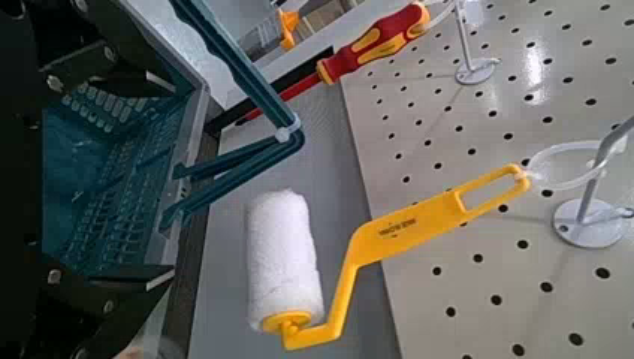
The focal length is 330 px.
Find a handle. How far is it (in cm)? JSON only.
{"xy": [399, 27], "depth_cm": 26.2}
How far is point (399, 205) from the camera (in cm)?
27.6
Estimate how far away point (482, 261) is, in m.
0.219
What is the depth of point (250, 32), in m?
0.442
